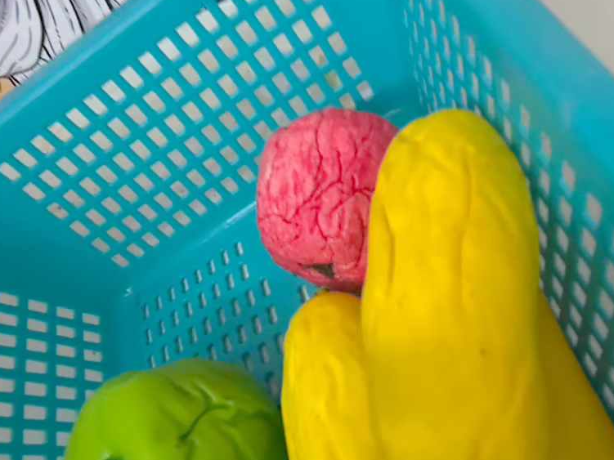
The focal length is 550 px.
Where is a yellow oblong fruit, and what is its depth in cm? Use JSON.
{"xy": [450, 305], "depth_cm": 11.9}
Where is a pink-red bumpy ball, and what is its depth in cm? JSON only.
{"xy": [324, 151], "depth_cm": 21.0}
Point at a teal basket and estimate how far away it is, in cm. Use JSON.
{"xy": [73, 261], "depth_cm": 29.2}
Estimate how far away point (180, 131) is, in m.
0.271
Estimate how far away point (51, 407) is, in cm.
25.0
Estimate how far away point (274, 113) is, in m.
0.278
